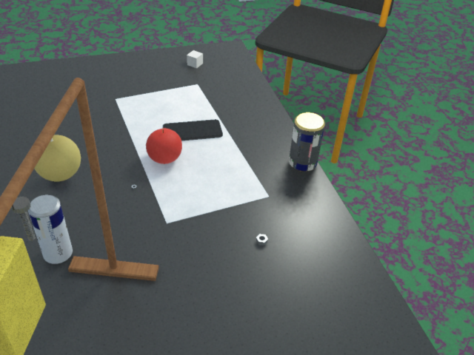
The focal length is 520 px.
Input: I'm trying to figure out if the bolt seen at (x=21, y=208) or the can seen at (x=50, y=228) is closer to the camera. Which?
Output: The bolt.
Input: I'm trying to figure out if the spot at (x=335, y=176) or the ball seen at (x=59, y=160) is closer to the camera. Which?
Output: The ball seen at (x=59, y=160).
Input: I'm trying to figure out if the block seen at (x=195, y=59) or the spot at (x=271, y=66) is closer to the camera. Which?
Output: The block seen at (x=195, y=59).
